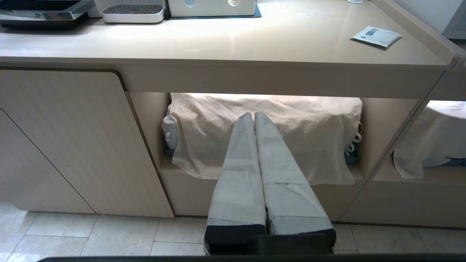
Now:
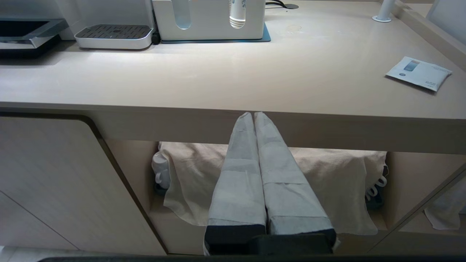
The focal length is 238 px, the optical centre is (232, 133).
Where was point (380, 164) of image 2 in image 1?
[355, 122]
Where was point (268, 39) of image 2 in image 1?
[259, 15]
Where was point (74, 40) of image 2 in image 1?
[99, 17]
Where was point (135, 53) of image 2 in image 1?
[151, 26]
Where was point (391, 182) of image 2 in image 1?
[365, 138]
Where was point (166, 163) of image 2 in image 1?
[175, 124]
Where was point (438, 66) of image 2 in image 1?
[392, 31]
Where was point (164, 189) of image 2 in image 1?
[172, 149]
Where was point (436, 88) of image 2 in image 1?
[387, 45]
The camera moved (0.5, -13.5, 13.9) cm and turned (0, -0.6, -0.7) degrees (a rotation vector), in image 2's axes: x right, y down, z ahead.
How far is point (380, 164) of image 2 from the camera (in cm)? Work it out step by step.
In image 1: (355, 122)
Lens distortion: small
With the camera's turn undone = (355, 122) rotated by (0, 0.6, 0.7) degrees = (358, 123)
Shift in y = 123 - 164 = -41 px
Pixels from centre = 123 - 133 = -10 px
Depth = (focal length × move down - pixels from centre × move ahead) / shift = (238 × (-13.5) - (-10) × 13.9) / (-41) = (-3213 - (-139)) / (-41) = -3074 / (-41) = 75.0 cm
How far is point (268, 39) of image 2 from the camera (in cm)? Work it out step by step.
In image 1: (259, 15)
Lens distortion: small
With the camera's turn undone = (259, 15) rotated by (0, 0.6, 0.7) degrees = (263, 15)
Shift in y = 15 - 39 = -24 px
Pixels from centre = 15 - 133 = -118 px
Depth = (focal length × move down - pixels from centre × move ahead) / shift = (238 × (-13.5) - (-118) × 13.9) / (-24) = (-3213 - (-1640.2)) / (-24) = -1572.8 / (-24) = 65.5 cm
